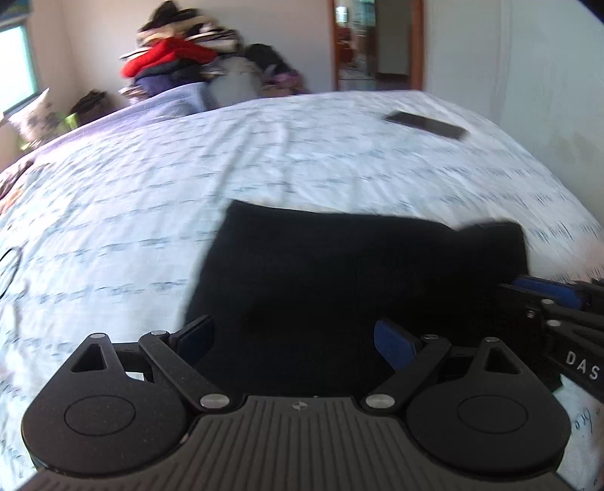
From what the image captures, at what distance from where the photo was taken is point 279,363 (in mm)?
174

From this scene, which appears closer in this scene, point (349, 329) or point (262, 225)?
point (349, 329)

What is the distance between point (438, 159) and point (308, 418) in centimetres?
40.2

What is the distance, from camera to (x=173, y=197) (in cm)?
34.8

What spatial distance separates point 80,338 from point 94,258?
11.6cm

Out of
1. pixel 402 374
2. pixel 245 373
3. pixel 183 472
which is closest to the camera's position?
pixel 183 472

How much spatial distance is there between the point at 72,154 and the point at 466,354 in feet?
3.451

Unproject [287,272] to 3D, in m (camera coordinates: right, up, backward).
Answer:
(-0.008, -0.016, -0.225)

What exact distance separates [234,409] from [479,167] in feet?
1.383

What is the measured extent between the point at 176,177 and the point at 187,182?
3.4 cm

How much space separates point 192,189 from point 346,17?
4558 millimetres

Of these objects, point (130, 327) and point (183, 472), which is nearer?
point (183, 472)

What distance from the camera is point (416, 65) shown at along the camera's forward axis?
49.49 inches

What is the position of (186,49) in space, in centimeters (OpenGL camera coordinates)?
(-77.6, 141.1, -146.4)

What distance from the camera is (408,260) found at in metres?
0.217

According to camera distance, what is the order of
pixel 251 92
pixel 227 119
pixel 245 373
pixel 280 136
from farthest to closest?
pixel 251 92 > pixel 227 119 > pixel 280 136 > pixel 245 373

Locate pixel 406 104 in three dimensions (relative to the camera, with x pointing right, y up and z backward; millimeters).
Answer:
(257, 352, -564)

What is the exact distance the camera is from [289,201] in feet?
1.027

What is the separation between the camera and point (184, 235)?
0.289 m

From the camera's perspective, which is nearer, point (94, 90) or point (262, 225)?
point (262, 225)

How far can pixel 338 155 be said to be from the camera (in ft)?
1.259

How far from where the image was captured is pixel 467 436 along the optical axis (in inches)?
1.66

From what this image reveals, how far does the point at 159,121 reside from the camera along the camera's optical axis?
841 millimetres
